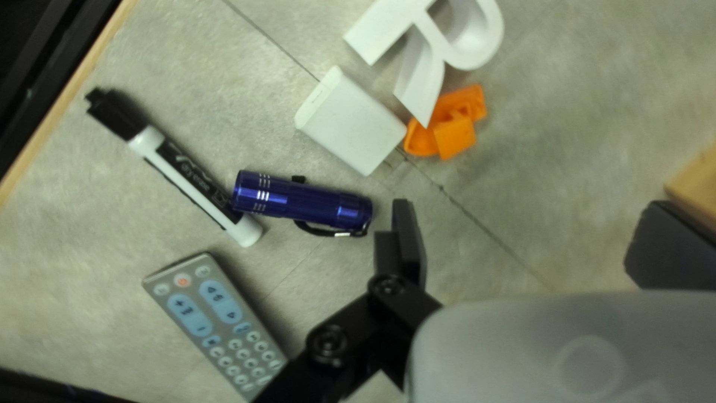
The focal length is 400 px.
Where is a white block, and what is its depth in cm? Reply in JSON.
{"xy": [350, 121], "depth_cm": 22.1}
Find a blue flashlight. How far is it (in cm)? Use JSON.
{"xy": [302, 202], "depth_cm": 24.3}
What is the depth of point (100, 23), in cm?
19.3
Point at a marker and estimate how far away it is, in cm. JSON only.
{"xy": [182, 175], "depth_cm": 22.3}
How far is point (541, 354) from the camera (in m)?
0.069
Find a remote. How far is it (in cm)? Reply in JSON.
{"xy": [224, 320], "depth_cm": 28.0}
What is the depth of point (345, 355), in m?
0.094
